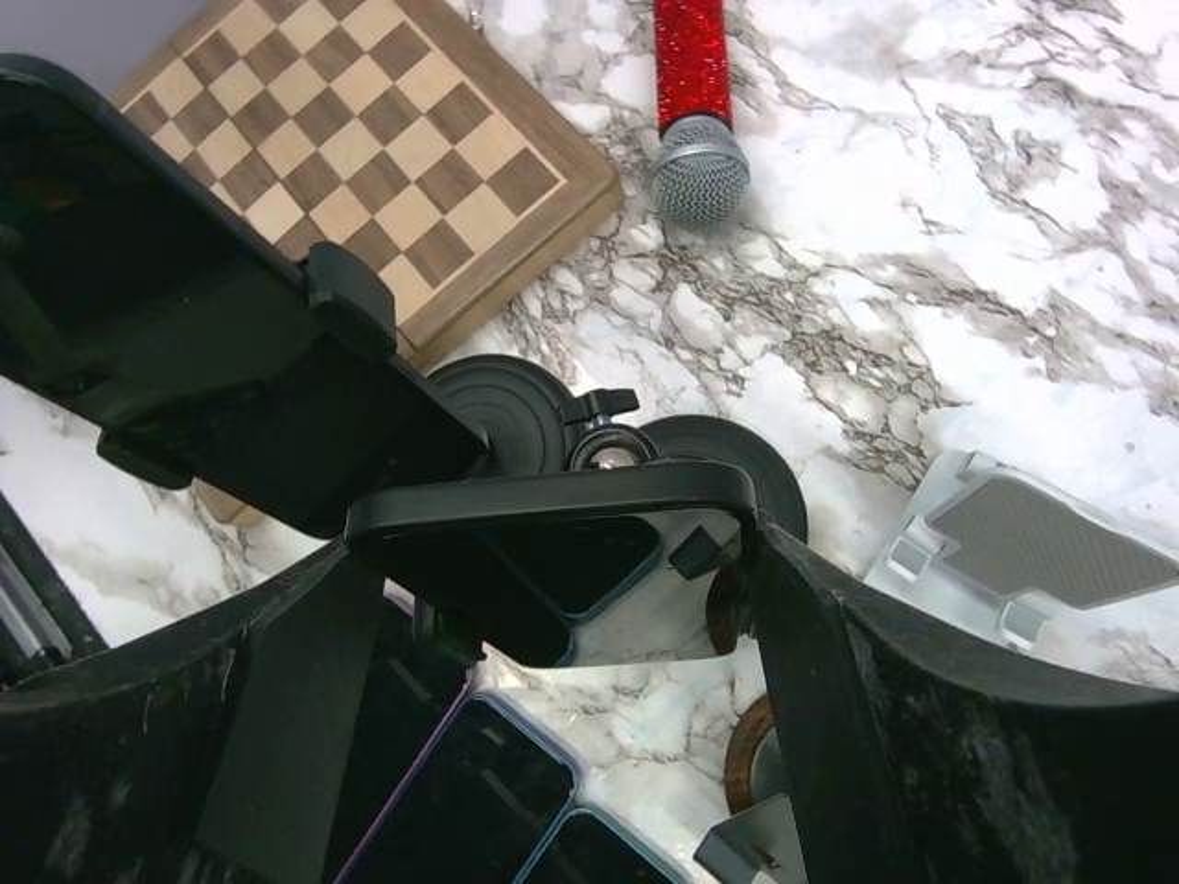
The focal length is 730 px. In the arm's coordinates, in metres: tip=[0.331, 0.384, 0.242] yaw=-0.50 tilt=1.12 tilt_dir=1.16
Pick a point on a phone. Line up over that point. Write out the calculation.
Phone: at (525, 562)
Where the gripper would land: (564, 541)
Offset right in the picture ≈ -0.008 m
Offset up in the picture ≈ -0.004 m
Picture right, in the arm's axes = (cos(yaw), sin(yaw)) = (cos(-0.50), sin(-0.50)) = (0.878, -0.479)
Picture up, in the arm's axes = (-sin(yaw), cos(yaw)) = (0.479, 0.878)
Move = offset right * picture right + offset up * picture up = -0.008 * (0.878, -0.479) + (-0.004) * (0.479, 0.878) = (-0.009, 0.000) m
New position = tip + move = (0.331, 0.384) + (-0.009, 0.000) = (0.322, 0.384) m
Length of the move = sqrt((-0.009)^2 + 0.000^2) = 0.009 m
Lined up already (within 0.02 m)? 0.009 < 0.02, so yes
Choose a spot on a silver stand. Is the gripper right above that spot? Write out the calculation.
Silver stand: at (1032, 535)
Where the gripper would land: (564, 541)
Offset right in the picture ≈ 0.135 m
Offset up in the picture ≈ 0.010 m
Picture right, in the arm's axes = (cos(yaw), sin(yaw)) = (cos(-0.50), sin(-0.50)) = (0.878, -0.479)
Picture up, in the arm's axes = (-sin(yaw), cos(yaw)) = (0.479, 0.878)
Move = offset right * picture right + offset up * picture up = 0.135 * (0.878, -0.479) + 0.010 * (0.479, 0.878) = (0.123, -0.056) m
New position = tip + move = (0.331, 0.384) + (0.123, -0.056) = (0.454, 0.328) m
Length of the move = sqrt(0.123^2 + (-0.056)^2) = 0.135 m
Lined up (within 0.02 m)? 0.135 >= 0.02, so no
